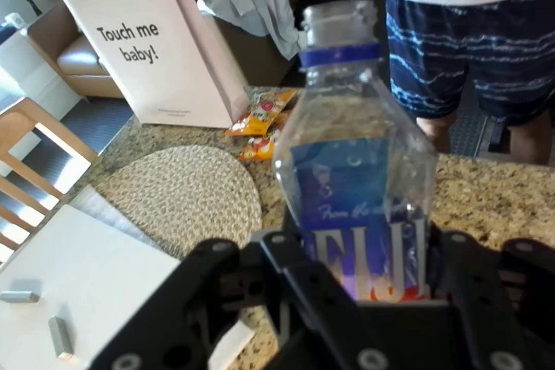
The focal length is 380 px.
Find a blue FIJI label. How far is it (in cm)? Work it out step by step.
Position in the image: (363, 238)
Endpoints: (300, 227), (422, 215)
Size in pixels = √((422 - 300)² + (227 - 215)²) = 123 px
True size ≈ 4.2 cm
Depth = focal length · true size / size in pixels = 380 · 4.2 / 123 = 13.0 cm
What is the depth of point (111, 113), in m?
2.922
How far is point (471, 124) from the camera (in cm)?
163.4
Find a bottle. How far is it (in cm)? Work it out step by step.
Position in the image: (356, 157)
Endpoints: (277, 143), (436, 156)
Size in pixels = √((436 - 277)² + (156 - 143)²) = 160 px
True size ≈ 5.5 cm
Depth = focal length · true size / size in pixels = 380 · 5.5 / 160 = 13.1 cm
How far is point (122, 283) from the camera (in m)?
0.461
